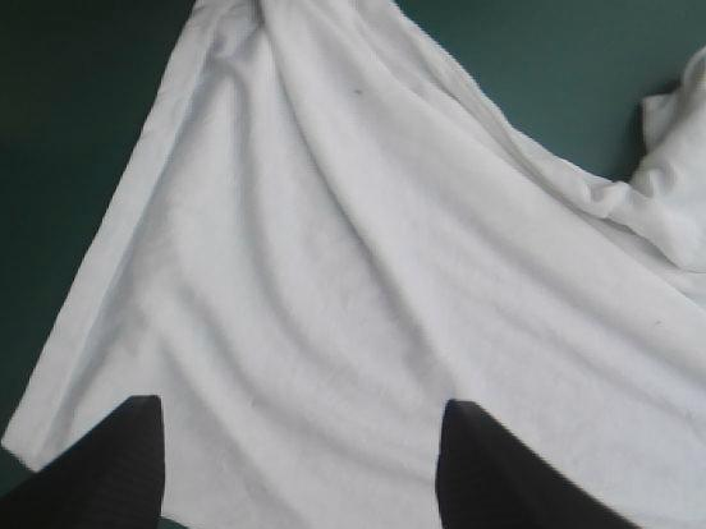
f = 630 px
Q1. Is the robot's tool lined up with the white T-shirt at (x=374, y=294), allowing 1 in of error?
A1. No.

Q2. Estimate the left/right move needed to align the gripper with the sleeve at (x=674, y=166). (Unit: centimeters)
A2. right by 22.3

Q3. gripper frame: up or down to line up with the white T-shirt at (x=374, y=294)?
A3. down

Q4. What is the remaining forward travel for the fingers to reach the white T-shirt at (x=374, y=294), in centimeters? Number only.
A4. 23.0

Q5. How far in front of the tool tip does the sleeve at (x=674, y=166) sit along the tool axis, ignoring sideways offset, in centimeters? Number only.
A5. 27.5

